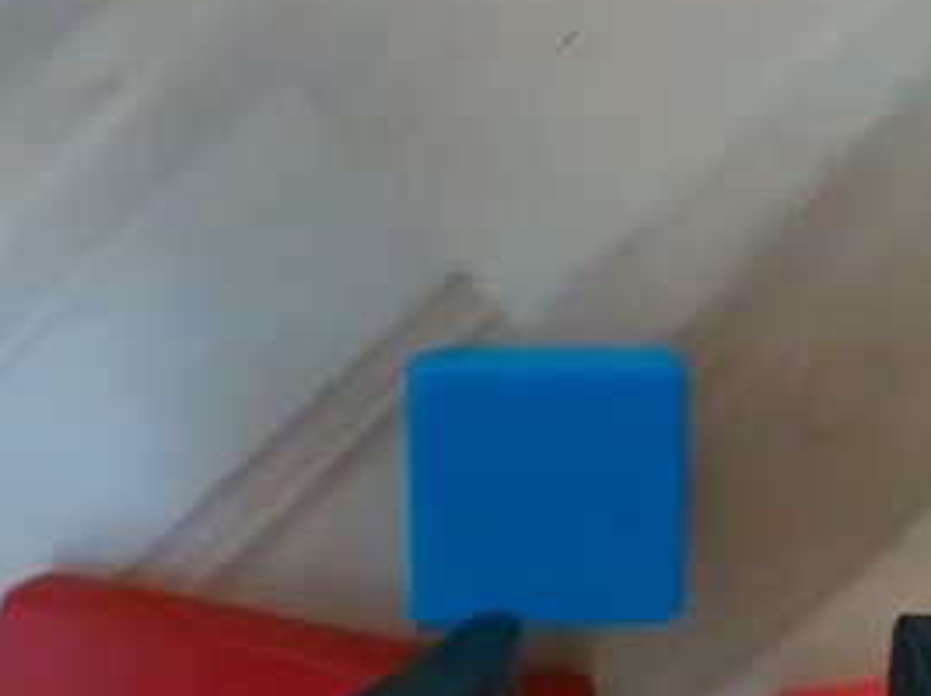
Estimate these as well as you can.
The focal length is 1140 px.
Operator: For my lab report, what is the width of the small blue block? Tell me briefly.
Robot: Around 0.031 m, I'd say.
Operator: Work out how far the small blue block at (547, 424) is from the red bar at (159, 690). Tell me briefly.
Robot: Close to 0.058 m.
